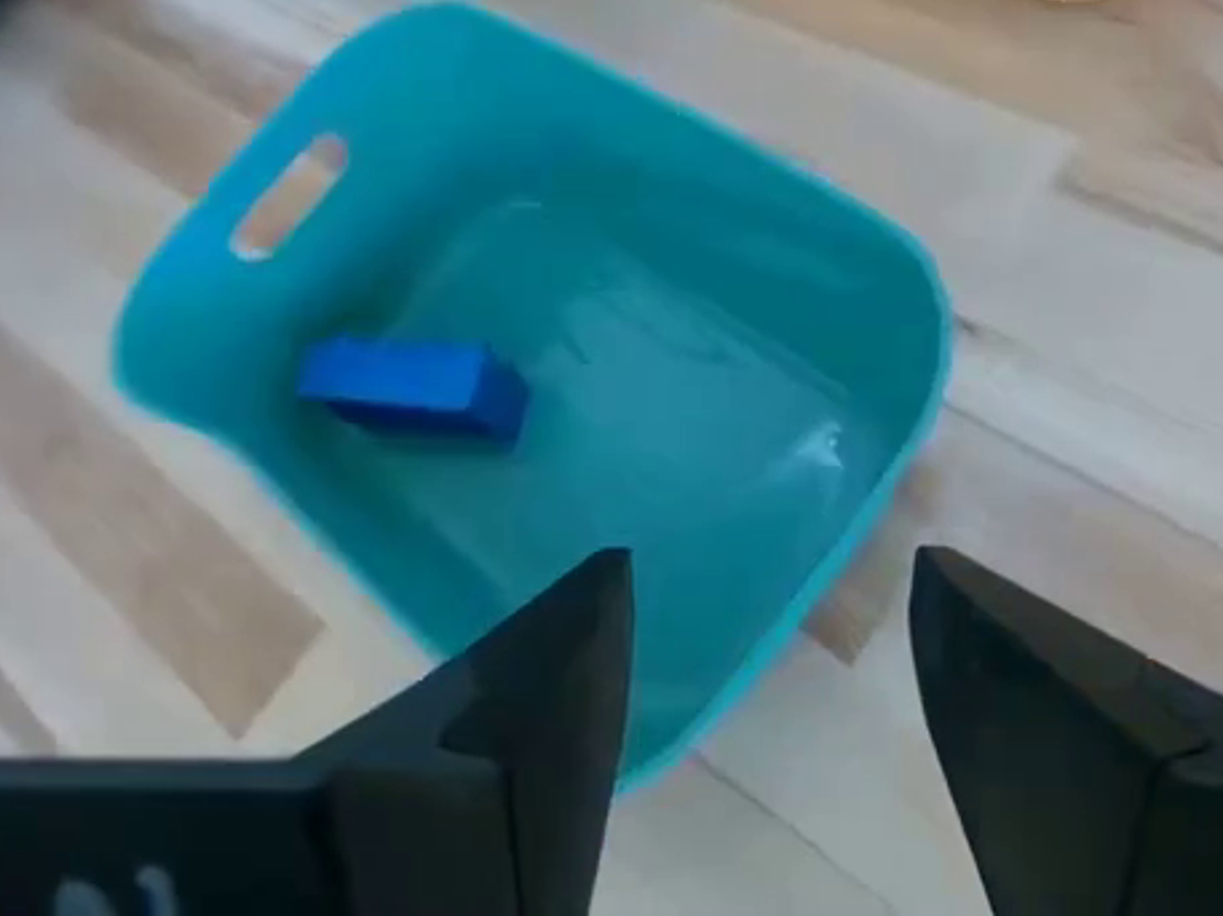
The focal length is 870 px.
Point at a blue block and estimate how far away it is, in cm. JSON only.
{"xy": [402, 384], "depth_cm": 26.7}
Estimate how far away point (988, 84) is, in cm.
29.1
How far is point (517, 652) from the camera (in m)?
0.076
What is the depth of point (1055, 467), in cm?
24.5
